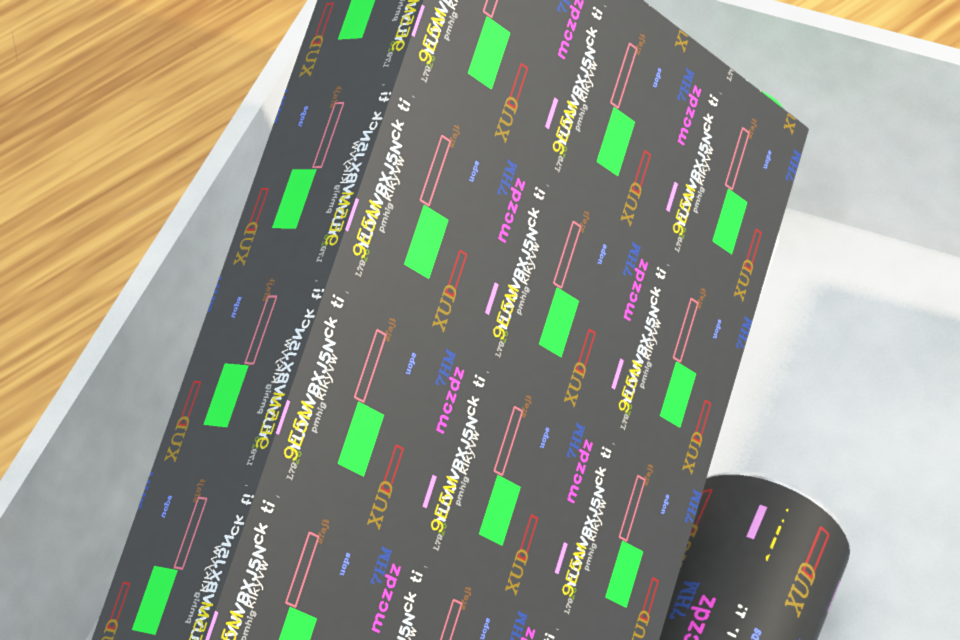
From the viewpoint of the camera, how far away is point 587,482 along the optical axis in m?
0.816

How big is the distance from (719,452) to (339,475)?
11.77 inches

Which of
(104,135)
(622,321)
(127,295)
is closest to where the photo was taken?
(622,321)

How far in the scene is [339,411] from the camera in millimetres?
738

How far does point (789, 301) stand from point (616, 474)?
0.805ft

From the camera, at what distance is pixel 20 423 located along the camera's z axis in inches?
40.75

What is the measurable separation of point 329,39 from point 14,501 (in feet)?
0.698

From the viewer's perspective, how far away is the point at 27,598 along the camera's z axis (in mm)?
903

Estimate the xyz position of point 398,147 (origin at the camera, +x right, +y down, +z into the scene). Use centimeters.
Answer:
(-2.5, -5.3, 75.1)

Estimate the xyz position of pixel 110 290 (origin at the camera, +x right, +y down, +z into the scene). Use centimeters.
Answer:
(-16.3, -1.3, 107.6)

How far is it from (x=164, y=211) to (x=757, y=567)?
1.147 ft

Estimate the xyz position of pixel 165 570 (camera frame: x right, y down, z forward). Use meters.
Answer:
(-0.094, 0.075, 0.730)

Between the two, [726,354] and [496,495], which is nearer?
[496,495]

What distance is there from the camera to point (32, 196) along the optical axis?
111.1 centimetres

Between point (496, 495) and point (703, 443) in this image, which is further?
point (703, 443)

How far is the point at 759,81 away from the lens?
1022 millimetres

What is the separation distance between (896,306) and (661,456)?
9.36 inches

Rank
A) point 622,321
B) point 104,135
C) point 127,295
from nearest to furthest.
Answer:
point 622,321, point 127,295, point 104,135

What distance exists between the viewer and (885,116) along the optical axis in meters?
1.007

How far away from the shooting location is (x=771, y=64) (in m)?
1.011

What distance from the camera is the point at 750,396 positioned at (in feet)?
3.342

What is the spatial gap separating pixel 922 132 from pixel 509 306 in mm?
288
